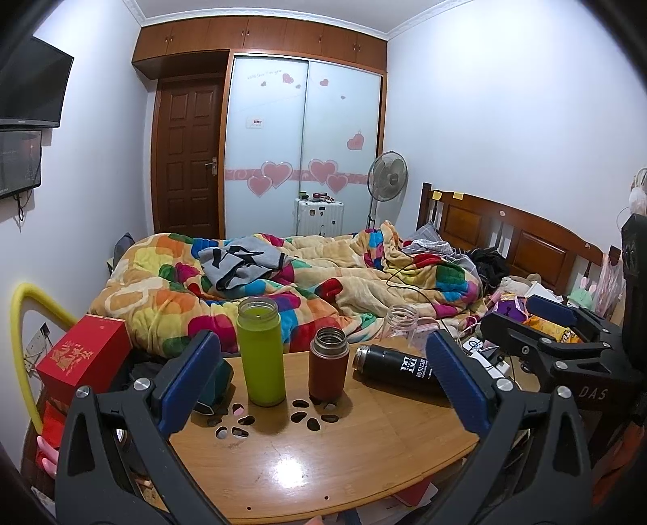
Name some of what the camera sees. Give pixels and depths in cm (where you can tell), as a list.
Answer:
- lime green cup [261,350]: 31.2 cm
- black cup [398,370]: 38.8 cm
- clear cup [398,325]
- small wooden table [316,465]: 25.7 cm
- colourful blanket [283,283]
- yellow tube [16,324]

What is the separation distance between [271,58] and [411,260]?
2.18m

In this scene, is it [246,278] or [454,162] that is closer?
[246,278]

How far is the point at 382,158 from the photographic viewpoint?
1.85 metres

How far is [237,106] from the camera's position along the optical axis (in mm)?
1823

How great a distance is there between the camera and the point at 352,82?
6.557 feet

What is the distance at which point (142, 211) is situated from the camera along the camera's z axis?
2242 mm

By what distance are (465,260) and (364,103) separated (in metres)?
1.99

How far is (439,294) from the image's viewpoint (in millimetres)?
901

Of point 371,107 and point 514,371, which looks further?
point 371,107

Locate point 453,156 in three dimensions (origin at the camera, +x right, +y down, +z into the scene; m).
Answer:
(0.914, -0.739, 1.470)

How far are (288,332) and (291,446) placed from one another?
38.6 centimetres

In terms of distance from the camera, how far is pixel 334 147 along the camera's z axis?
2.22 m

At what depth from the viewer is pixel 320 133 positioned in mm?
2132

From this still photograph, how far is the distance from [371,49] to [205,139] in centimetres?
206.3

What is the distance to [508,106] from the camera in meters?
0.94

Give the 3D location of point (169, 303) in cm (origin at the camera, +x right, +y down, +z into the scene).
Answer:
(-42.9, 11.7, 58.8)

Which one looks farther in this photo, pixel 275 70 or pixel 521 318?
pixel 275 70
